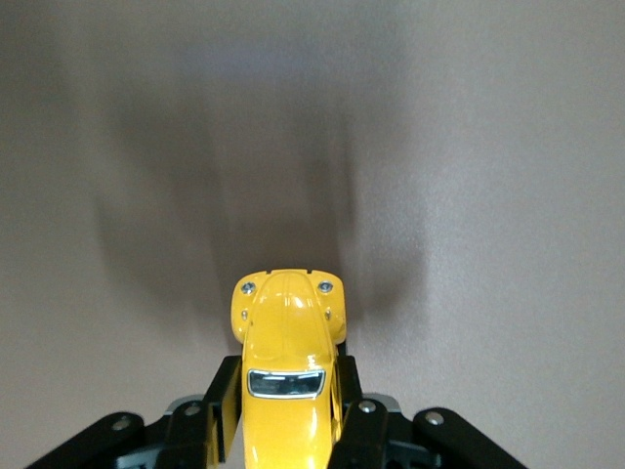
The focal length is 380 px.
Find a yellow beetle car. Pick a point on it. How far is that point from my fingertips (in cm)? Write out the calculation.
Where the fingertips would meet: at (290, 373), depth ≈ 16.4 cm
Yellow beetle car: at (287, 315), depth ≈ 14.0 cm
Ahead = object depth - fingertip depth = 14.0 - 16.4 = -2.4 cm
Right of the fingertips ≈ 0.1 cm
Down from the fingertips ≈ -3.0 cm
Total distance = √(ahead² + right² + down²) = √((-2.4)² + 0.1² + (-3.0)²) = 3.8 cm
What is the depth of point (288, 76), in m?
0.151
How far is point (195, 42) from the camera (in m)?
0.151
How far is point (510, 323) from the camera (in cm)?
16.3
